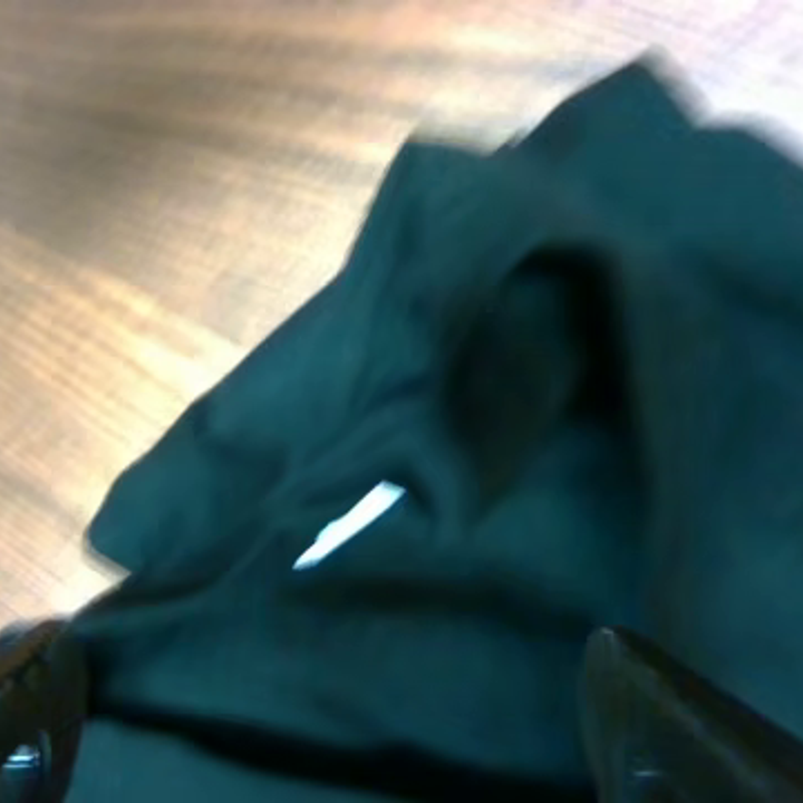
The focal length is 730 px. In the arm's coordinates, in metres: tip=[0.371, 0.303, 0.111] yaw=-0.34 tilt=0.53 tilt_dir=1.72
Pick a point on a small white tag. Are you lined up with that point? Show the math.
Small white tag: pixel (389, 491)
Where the gripper would land: (440, 537)
Offset right in the image ≈ -0.015 m
Offset up in the image ≈ 0.012 m
Image right, in the arm's axes = (cos(yaw), sin(yaw)) = (cos(-0.34), sin(-0.34)) = (0.943, -0.333)
Image up, in the arm's axes = (-sin(yaw), cos(yaw)) = (0.333, 0.943)
Move = offset right × image right + offset up × image up = -0.015 × (0.943, -0.333) + 0.012 × (0.333, 0.943) = (-0.010, 0.016) m
New position = tip + move = (0.371, 0.303) + (-0.010, 0.016) = (0.361, 0.319) m
Distance to move = √((-0.010)² + 0.016²) = 0.019 m
Lined up (within 0.02 m)? 0.019 < 0.02, so yes
